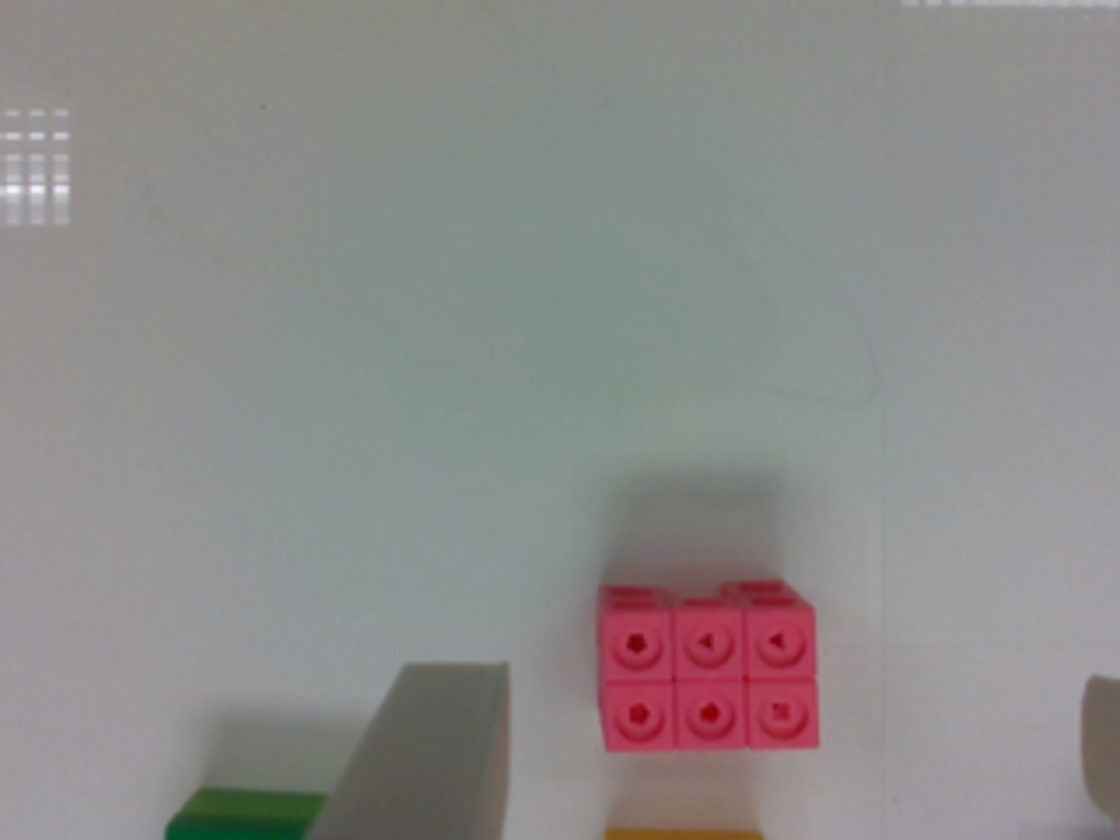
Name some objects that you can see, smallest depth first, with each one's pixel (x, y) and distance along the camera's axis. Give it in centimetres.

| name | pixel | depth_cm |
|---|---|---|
| pink toy block | [635, 624] | 29.6 |
| pink toy block | [778, 624] | 29.7 |
| pink toy block | [708, 631] | 29.7 |
| pink toy block | [778, 715] | 30.1 |
| pink toy block | [635, 715] | 30.2 |
| pink toy block | [708, 715] | 30.3 |

